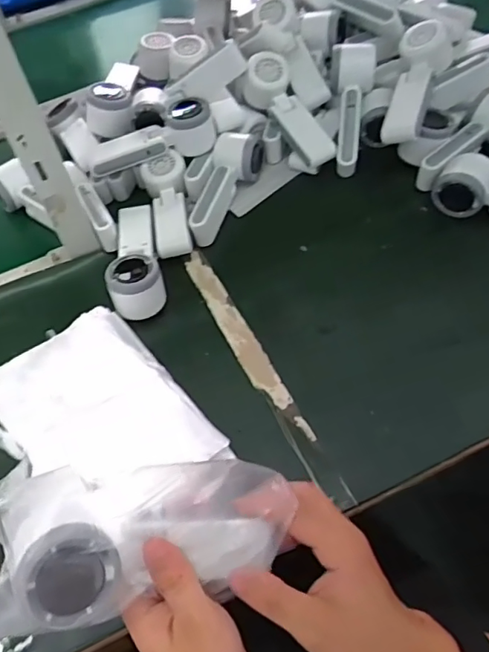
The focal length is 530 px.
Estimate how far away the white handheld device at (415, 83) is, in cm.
63.8
